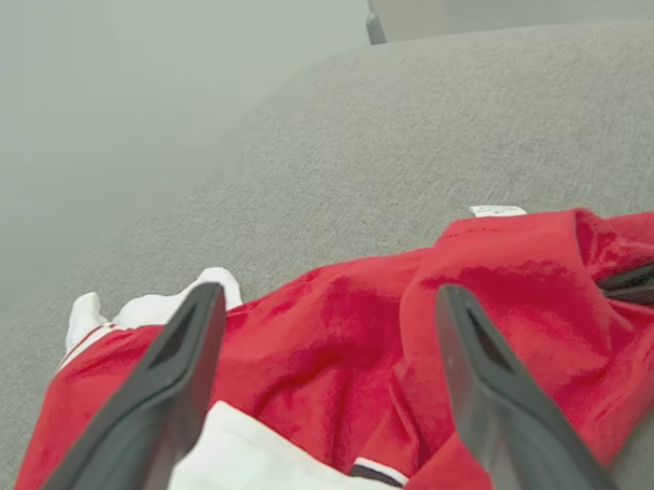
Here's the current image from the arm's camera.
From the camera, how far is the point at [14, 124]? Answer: 0.641 metres
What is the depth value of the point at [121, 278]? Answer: 0.357 metres
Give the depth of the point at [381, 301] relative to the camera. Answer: 0.219 metres
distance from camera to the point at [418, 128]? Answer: 0.397 metres
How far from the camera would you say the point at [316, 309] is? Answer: 0.218 metres
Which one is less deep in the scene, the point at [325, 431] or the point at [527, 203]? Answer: the point at [325, 431]
